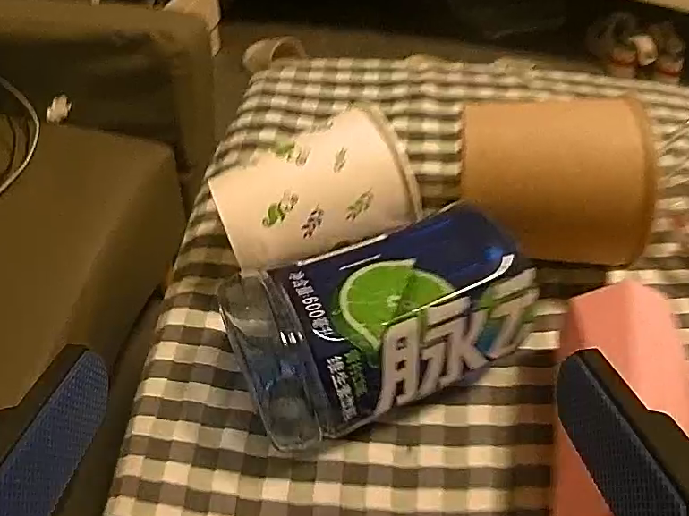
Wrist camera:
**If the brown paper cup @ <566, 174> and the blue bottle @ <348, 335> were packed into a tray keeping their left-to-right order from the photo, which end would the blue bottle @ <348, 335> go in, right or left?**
Left

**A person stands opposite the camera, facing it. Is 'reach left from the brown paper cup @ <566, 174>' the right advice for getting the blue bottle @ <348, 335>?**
No

